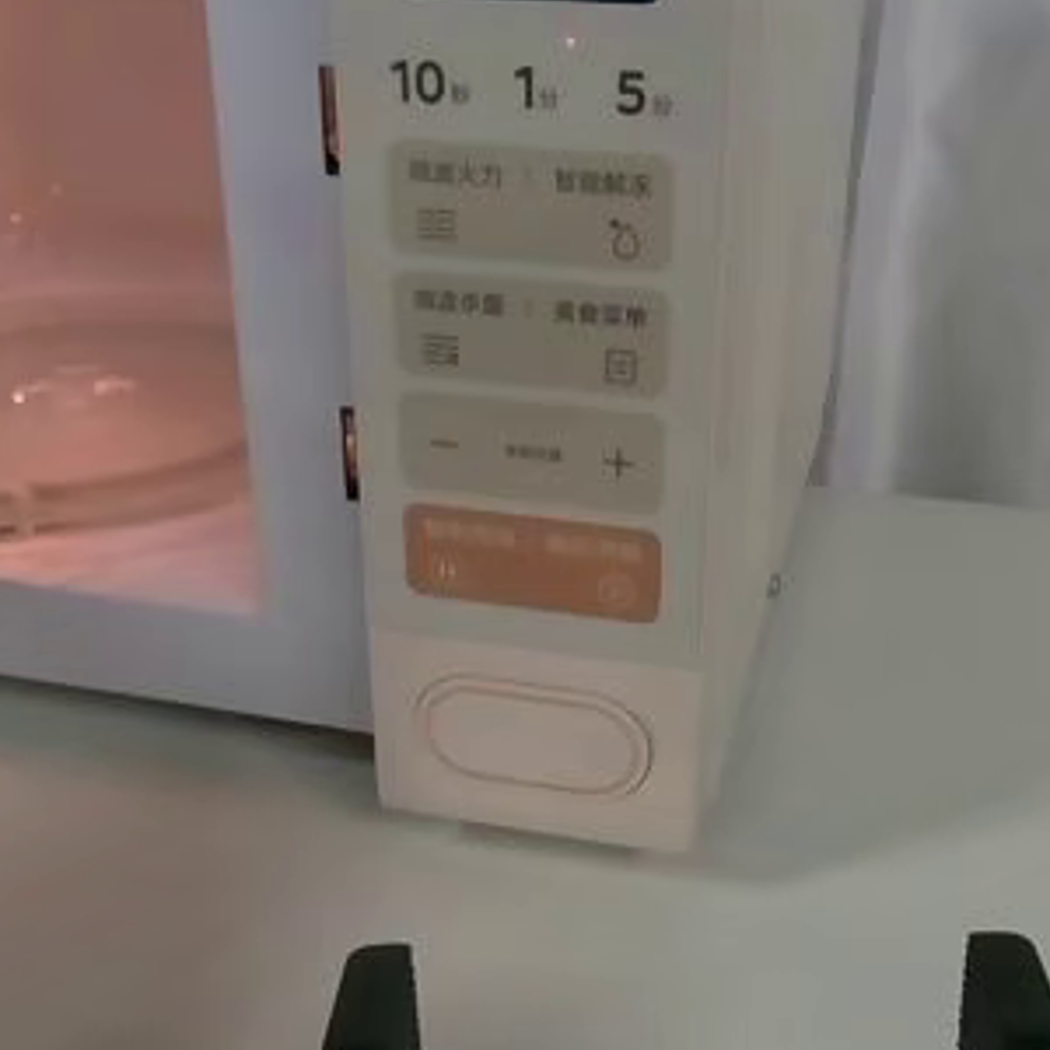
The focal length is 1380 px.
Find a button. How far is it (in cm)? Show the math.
Location: (491, 726)
Endpoints: (422, 719), (647, 753)
Size in the image = √((647 − 422)² + (753 − 719)²) = 228 px
Actual size ≈ 5.5 cm
Distance = focal length × actual size ÷ size in the image = 1380 × 5.5 ÷ 228 = 33.3 cm
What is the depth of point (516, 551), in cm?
30.5
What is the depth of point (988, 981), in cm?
16.4
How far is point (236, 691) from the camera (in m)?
0.373
